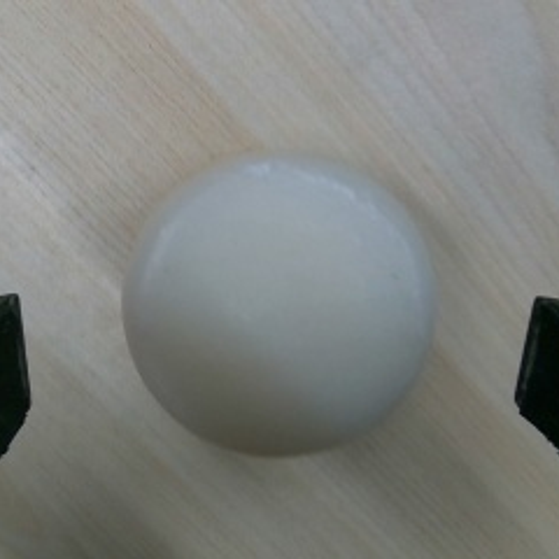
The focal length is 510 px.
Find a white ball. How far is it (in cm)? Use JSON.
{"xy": [278, 294], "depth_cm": 13.4}
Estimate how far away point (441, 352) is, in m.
0.14
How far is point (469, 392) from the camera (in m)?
0.14
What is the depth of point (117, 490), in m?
0.15
